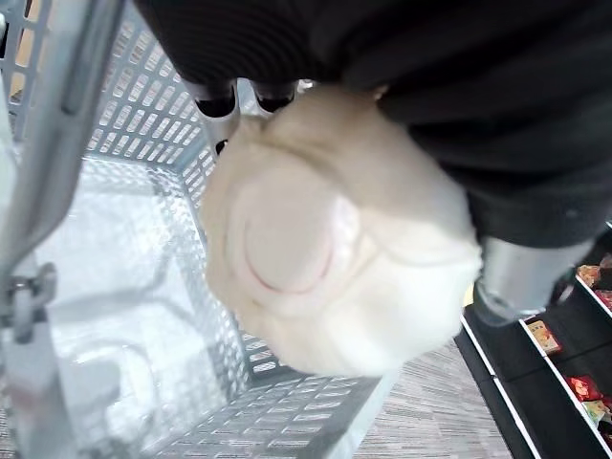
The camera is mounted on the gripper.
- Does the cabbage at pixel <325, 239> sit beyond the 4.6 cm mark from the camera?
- Yep.
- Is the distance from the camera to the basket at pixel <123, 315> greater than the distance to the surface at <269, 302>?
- Yep.
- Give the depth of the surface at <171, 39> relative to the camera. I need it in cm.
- 7.2 cm.
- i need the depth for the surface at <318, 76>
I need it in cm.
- 7.8 cm.
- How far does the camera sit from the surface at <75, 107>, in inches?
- 3.3 in.
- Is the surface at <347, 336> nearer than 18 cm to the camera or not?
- Yep.
